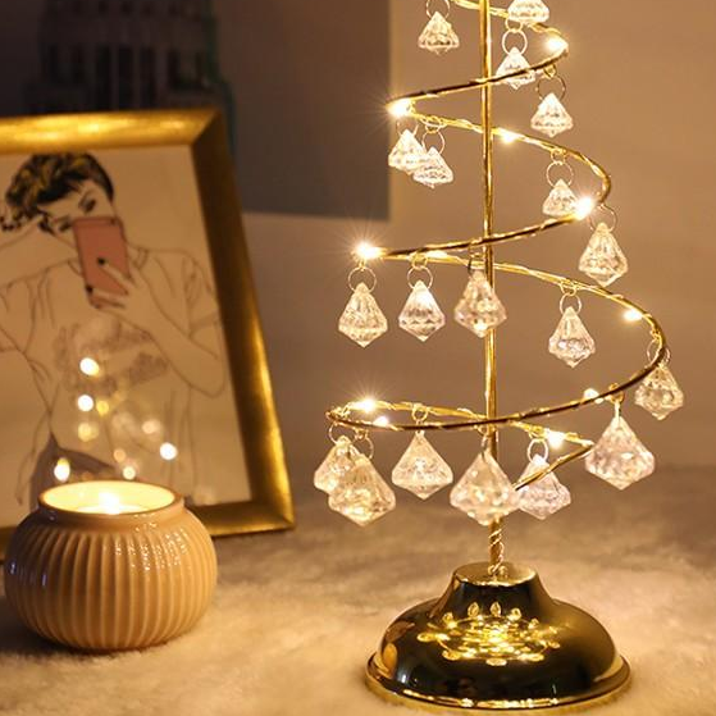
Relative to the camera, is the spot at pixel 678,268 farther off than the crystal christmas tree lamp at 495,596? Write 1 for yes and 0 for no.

1

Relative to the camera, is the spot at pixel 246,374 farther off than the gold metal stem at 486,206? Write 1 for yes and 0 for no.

1

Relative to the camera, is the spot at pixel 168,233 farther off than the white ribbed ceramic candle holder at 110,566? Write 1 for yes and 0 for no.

1

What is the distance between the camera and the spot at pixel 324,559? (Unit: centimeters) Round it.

Somewhere near 115 cm.

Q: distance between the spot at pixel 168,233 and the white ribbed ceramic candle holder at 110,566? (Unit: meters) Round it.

~0.23 m

